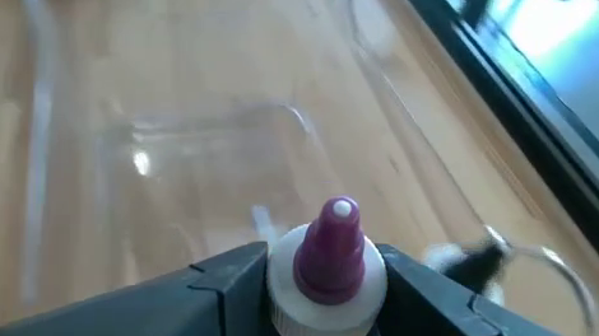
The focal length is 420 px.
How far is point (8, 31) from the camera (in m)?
0.340
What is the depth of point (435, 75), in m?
0.366
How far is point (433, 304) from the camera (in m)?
0.071
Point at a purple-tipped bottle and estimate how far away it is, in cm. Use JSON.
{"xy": [326, 281], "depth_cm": 8.1}
